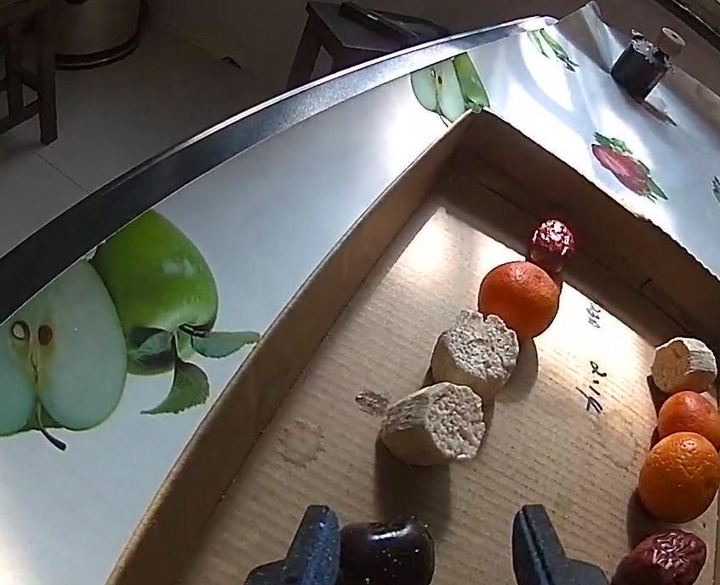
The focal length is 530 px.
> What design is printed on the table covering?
Green apples and a strawberry
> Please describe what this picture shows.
A gripper is positioned over a shallow cardboard tray holding orange fruits, wrinkled red items, pale rough-textured chunks and a dark glossy object, on a table with a printed covering.
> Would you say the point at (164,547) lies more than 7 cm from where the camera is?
Yes.
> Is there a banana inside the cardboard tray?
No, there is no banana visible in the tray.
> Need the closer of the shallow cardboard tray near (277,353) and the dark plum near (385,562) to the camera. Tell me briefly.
The nearer one is the dark plum.
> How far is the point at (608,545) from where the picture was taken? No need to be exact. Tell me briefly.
16 cm, roughly.
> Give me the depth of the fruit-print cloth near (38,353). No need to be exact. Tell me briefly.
Approximately 13 cm.
